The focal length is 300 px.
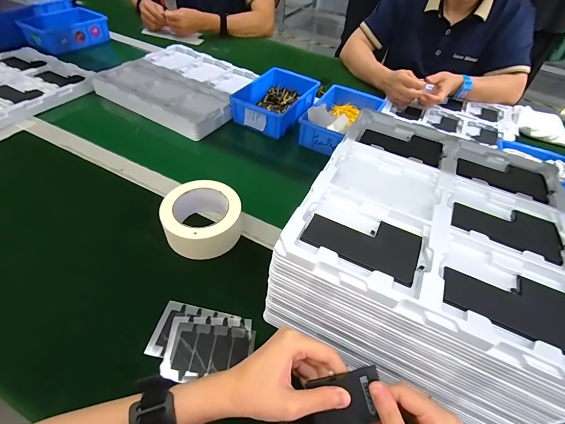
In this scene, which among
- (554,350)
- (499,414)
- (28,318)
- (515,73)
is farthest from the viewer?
(515,73)

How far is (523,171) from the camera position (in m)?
0.406

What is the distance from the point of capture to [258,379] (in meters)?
0.254

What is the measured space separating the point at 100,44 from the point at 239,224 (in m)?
0.829

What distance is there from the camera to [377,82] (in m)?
0.805

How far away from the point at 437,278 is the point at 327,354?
119mm

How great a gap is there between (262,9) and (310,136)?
2.300 feet

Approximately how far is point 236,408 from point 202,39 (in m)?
1.066

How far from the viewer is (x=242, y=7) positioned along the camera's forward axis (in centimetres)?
112.0

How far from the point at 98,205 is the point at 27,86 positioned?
0.435 meters

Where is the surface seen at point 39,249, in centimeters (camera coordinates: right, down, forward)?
(-34.3, 5.4, 42.7)

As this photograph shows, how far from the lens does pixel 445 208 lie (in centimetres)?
32.9

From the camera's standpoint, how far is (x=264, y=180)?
70.6 centimetres

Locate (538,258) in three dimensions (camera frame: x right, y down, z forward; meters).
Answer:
(0.252, 0.046, 0.297)

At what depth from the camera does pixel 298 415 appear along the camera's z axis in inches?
9.52

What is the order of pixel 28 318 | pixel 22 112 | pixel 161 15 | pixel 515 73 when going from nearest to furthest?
pixel 28 318
pixel 22 112
pixel 515 73
pixel 161 15

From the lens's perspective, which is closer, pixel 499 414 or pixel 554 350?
pixel 554 350

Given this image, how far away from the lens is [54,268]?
41.3cm

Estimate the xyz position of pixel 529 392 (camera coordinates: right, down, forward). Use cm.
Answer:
(20.4, 14.9, 24.9)

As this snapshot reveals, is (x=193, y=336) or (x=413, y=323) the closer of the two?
(x=413, y=323)

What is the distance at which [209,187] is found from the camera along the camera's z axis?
0.450 metres

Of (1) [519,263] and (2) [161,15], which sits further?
(2) [161,15]

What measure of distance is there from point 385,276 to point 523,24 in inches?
36.86
